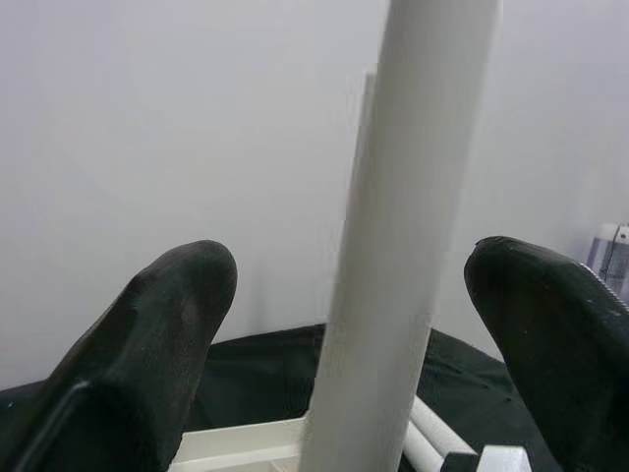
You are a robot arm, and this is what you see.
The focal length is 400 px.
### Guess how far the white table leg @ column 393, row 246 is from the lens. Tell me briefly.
Roughly 8.0 centimetres.

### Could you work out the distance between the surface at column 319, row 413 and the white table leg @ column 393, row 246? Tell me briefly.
Approximately 4.4 centimetres.

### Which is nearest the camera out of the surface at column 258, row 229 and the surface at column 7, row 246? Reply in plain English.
The surface at column 7, row 246, by the look of it.

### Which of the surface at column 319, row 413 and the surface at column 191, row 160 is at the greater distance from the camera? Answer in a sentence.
The surface at column 191, row 160 is deeper.

